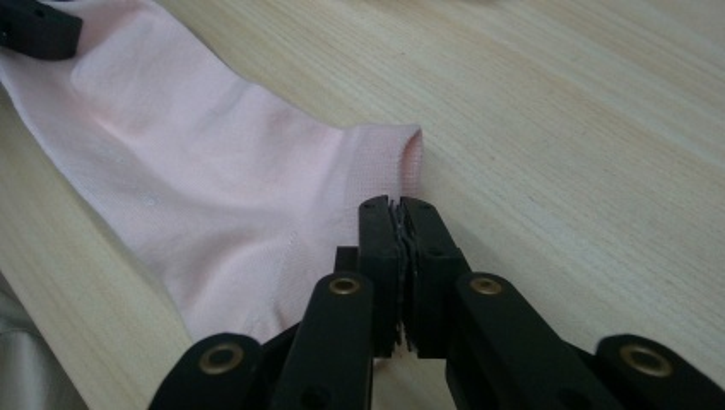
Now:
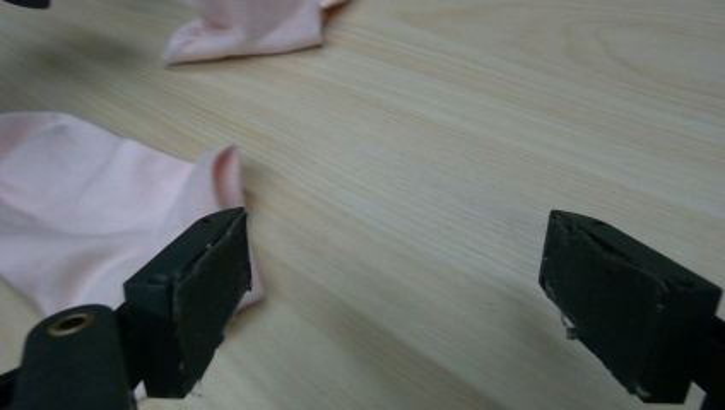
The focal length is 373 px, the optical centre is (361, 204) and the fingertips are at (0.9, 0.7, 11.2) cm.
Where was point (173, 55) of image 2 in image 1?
out of view
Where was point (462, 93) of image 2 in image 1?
[690, 104]
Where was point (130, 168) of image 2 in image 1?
[259, 124]
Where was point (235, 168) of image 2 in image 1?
[416, 158]
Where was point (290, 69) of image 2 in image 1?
[456, 17]
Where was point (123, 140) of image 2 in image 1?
[249, 85]
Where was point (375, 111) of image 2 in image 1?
[573, 105]
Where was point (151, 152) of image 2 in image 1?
[284, 107]
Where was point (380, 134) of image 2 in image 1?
[581, 138]
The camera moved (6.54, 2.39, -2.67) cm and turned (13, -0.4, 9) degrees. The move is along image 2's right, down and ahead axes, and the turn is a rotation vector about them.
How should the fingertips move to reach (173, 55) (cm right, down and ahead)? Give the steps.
Same point in image 1: out of view, so can't triangulate
Estimated depth ≈ 20.3 cm
Right of the camera = (x - centre x) · depth / focal length = (173 - 361) · 20.3 / 373 = -10.2 cm
Down from the camera = (y - centre y) · depth / focal length = (55 - 204) · 20.3 / 373 = -8.1 cm
From the fingertips = (right, down, depth) - fingertips = (-10.2, -8.1, 20.3) - (0.9, 0.7, 11.2) = (-11.1, -8.8, 9.1) cm
Would closing now pinch that exact spot? no
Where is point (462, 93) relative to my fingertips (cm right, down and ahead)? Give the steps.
Same point in image 1: (690, 104)
Lens distortion: small
With the camera's turn undone = (690, 104) rotated by (-13, 0.4, -9) degrees = (666, 143)
Shift in x = 666 - 462 = 204 px
Pixels from centre = 666 - 361 = 305 px
Depth = (focal length · move right - pixels from centre · move ahead) / shift = (373 · 6.54 - 305 · (-2.67)) / 204 = (2439.42 - (-814.35)) / 204 = 3253.77 / 204 = 15.9 cm
Right of the camera = (x - centre x) · depth / focal length = (462 - 361) · 15.9 / 373 = 4.3 cm
Down from the camera = (y - centre y) · depth / focal length = (93 - 204) · 15.9 / 373 = -4.7 cm
From the fingertips = (right, down, depth) - fingertips = (4.3, -4.7, 15.9) - (0.9, 0.7, 11.2) = (3.4, -5.4, 4.7) cm
Would closing now pinch that exact spot? no
